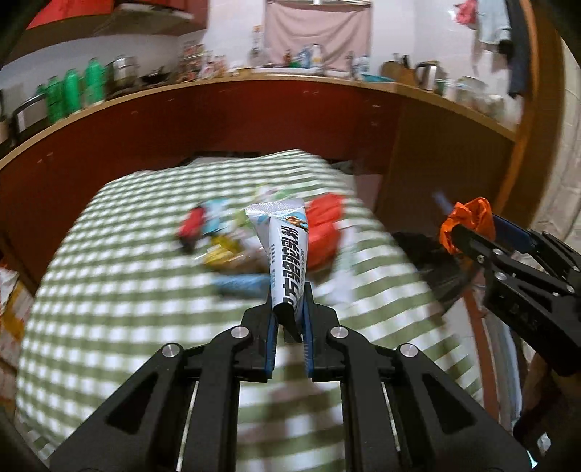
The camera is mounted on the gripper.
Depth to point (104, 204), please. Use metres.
Depth: 0.305 m.
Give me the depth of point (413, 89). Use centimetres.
51.7 cm.
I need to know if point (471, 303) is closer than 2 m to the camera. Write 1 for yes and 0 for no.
1
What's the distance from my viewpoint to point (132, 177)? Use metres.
Around 0.386 m.
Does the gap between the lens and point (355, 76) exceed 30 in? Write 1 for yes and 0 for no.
1
